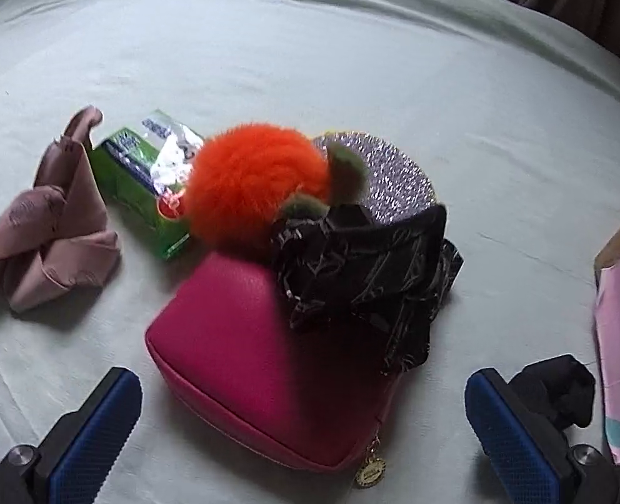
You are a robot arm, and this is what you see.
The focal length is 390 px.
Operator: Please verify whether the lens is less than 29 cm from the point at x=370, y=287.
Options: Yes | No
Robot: Yes
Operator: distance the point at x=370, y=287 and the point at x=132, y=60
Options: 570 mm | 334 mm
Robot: 334 mm
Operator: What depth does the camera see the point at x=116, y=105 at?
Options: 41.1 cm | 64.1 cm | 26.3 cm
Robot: 26.3 cm
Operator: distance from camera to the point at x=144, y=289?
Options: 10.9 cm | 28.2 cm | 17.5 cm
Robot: 17.5 cm
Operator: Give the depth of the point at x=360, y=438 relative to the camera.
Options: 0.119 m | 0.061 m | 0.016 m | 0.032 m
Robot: 0.119 m
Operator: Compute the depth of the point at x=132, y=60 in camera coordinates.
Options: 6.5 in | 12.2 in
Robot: 12.2 in
